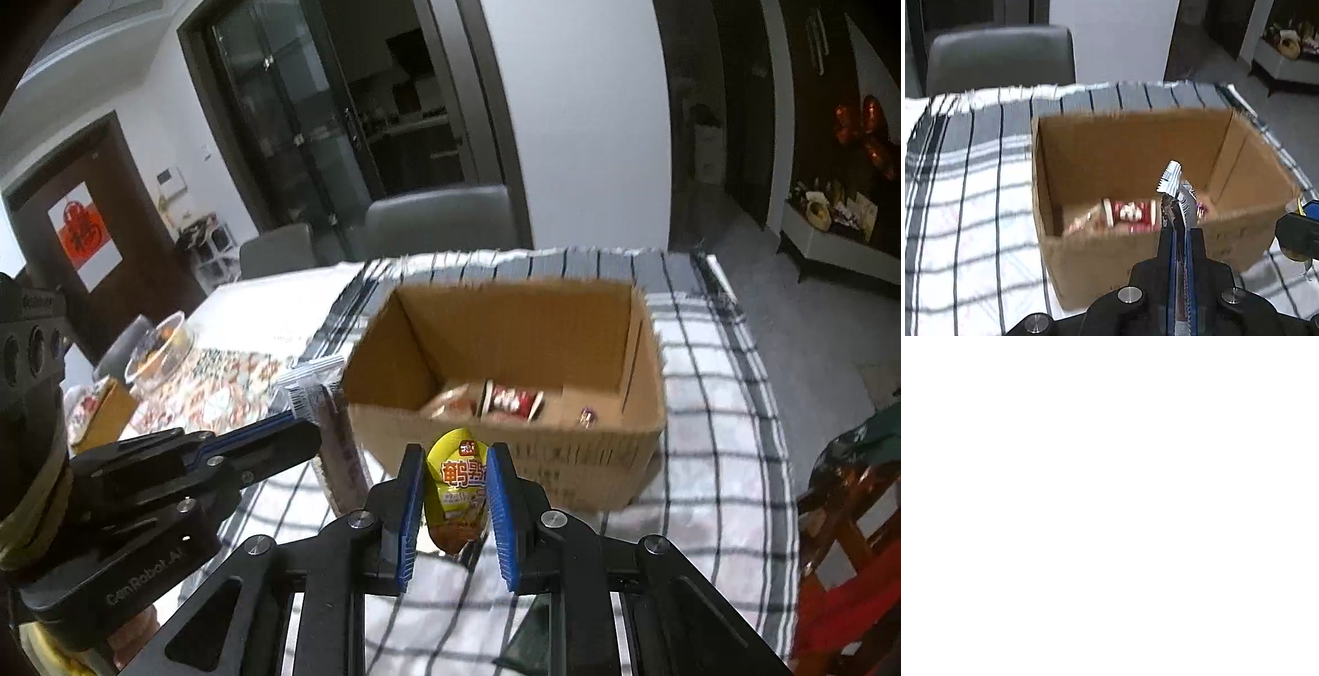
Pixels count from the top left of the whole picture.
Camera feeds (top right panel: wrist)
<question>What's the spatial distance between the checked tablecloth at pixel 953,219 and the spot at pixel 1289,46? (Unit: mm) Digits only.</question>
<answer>2383</answer>
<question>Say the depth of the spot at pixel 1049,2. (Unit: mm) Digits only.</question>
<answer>1174</answer>
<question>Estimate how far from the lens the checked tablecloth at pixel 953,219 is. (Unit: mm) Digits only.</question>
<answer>382</answer>
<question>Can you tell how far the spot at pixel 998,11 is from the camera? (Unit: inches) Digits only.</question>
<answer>54.3</answer>
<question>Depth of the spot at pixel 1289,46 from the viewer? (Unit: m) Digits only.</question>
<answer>1.880</answer>
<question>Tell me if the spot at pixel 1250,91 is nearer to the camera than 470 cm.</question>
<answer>Yep</answer>
